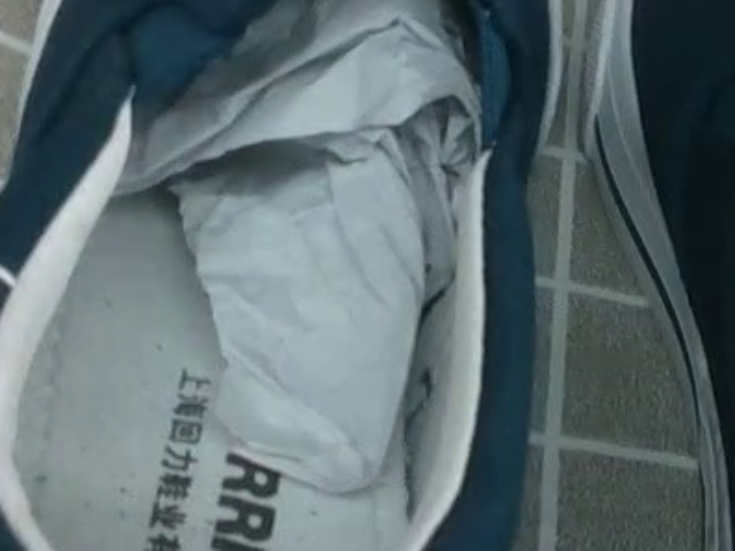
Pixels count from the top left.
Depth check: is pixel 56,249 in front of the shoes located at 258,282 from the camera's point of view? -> yes
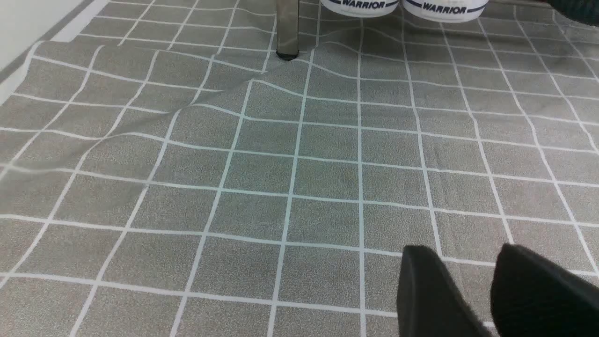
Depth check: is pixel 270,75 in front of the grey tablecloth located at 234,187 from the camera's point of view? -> no
